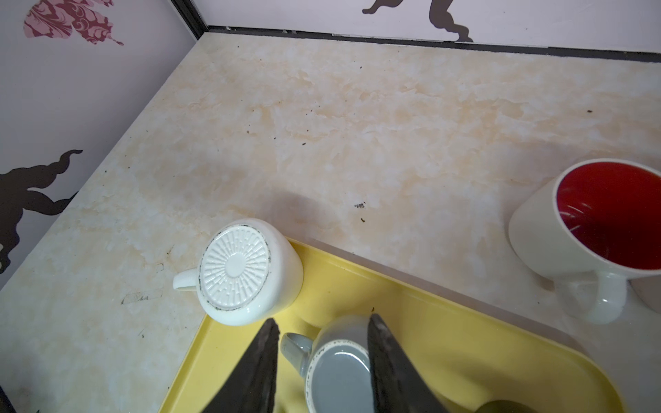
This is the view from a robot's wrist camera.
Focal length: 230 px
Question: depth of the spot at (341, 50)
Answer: 43.2 cm.

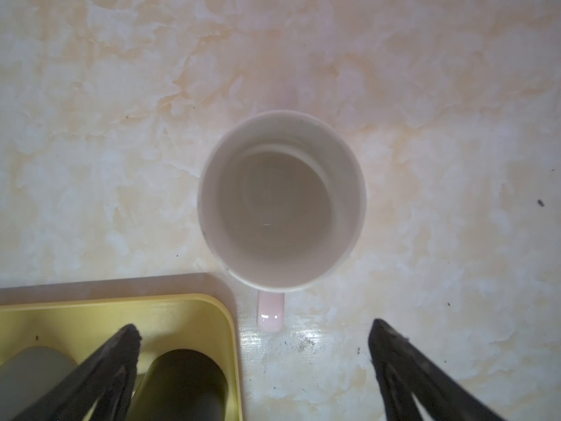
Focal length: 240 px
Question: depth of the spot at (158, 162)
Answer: 19.8 cm.

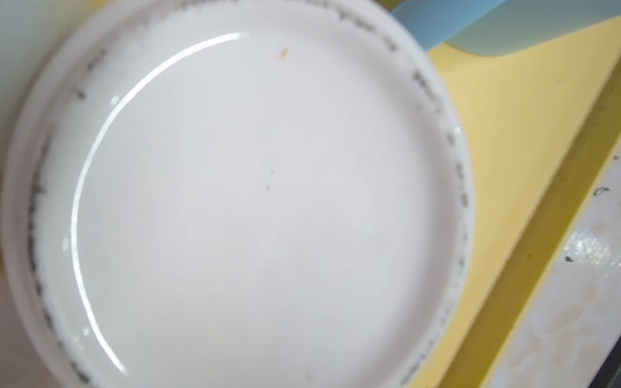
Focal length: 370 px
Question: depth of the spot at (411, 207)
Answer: 6.5 cm.

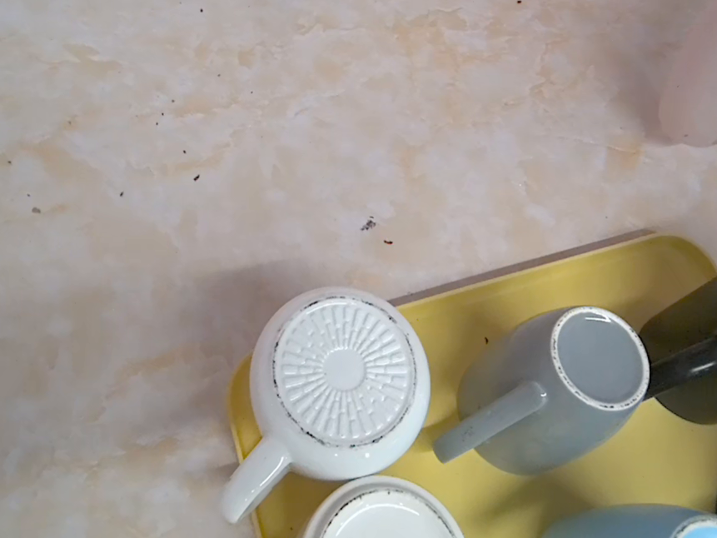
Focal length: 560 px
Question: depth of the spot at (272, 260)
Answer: 39.9 cm.

